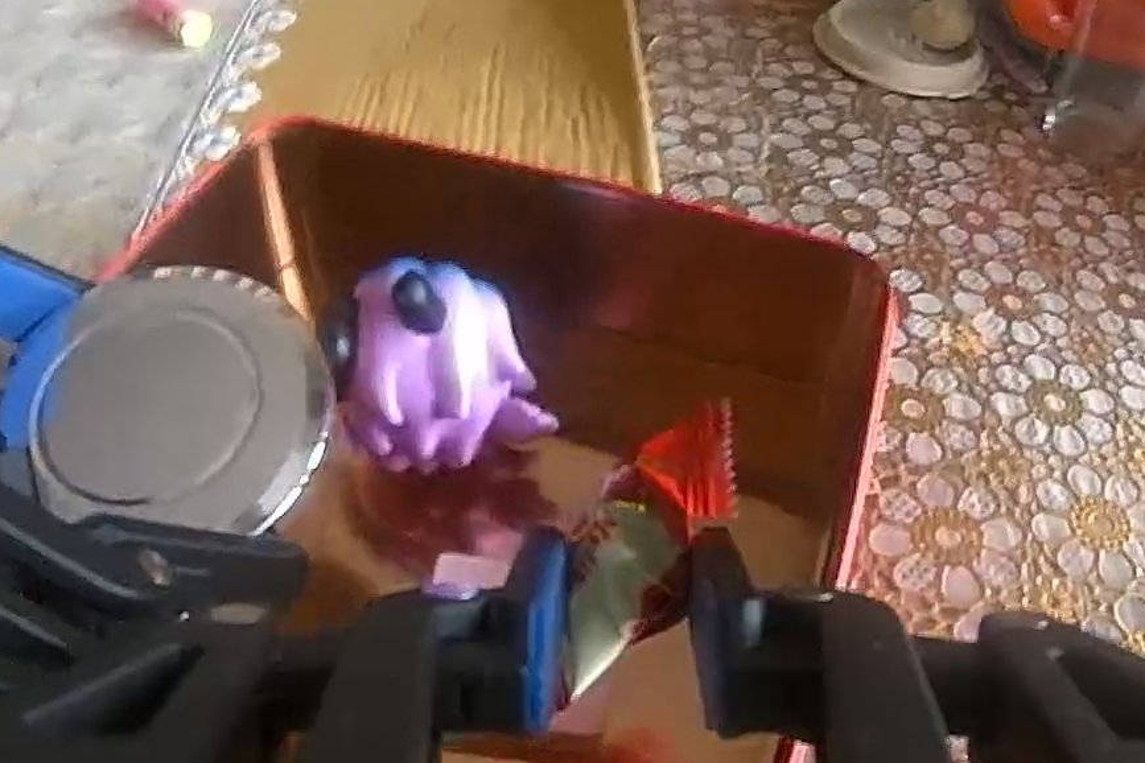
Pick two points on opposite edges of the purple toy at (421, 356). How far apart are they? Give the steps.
True size ≈ 5.1 cm
Edge pixels: (382, 265), (468, 463)
Apparent size = √((468 - 382)² + (463 - 265)²) = 216 px
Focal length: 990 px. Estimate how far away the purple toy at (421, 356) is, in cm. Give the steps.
Depth = focal length · true size / apparent size = 990 · 5.1 / 216 = 23.4 cm
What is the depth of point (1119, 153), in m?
0.398
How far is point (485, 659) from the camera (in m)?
0.092
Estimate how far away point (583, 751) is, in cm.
19.8
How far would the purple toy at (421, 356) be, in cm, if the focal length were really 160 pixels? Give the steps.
Depth = focal length · true size / apparent size = 160 · 5.1 / 216 = 3.8 cm
